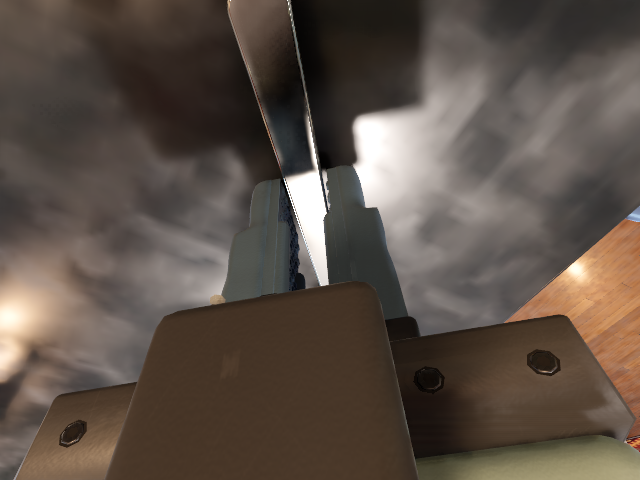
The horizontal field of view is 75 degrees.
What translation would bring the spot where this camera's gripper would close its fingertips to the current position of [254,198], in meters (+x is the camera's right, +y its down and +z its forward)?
(-0.019, -0.001, -0.016)

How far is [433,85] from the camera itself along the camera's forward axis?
0.14m

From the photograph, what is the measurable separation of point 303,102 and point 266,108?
12mm

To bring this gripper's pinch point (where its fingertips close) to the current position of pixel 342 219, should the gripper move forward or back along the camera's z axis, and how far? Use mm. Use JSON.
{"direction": "back", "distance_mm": 35}

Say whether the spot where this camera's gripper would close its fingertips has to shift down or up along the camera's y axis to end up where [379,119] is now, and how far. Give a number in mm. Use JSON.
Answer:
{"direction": "up", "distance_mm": 30}

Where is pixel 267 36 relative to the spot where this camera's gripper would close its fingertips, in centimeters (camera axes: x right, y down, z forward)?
(-1.1, -4.3, -4.1)

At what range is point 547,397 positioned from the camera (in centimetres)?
6.1

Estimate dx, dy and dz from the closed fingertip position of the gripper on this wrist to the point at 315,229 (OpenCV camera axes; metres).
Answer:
(0.002, 0.009, 0.000)

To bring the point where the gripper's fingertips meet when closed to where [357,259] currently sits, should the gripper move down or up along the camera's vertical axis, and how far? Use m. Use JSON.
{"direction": "down", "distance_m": 0.018}

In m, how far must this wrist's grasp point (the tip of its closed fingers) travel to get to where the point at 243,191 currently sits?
0.03

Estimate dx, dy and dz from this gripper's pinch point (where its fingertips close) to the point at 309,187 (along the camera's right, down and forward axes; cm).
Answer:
(0.0, -0.5, -1.1)

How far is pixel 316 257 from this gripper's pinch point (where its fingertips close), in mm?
22

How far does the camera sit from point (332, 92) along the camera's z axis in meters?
0.14

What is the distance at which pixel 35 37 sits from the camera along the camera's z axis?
0.13 metres

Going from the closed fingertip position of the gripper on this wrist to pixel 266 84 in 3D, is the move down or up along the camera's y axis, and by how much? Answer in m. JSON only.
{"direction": "up", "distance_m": 0.033}

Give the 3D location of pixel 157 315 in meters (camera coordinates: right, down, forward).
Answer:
(-0.081, 0.038, 0.208)

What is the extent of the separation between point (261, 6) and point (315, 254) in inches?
3.46

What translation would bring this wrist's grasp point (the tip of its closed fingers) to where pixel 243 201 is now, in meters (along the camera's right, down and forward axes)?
(-0.028, -0.002, 0.012)

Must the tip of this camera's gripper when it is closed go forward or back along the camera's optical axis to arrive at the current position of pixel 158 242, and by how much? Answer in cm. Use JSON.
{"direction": "forward", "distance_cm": 2.3}
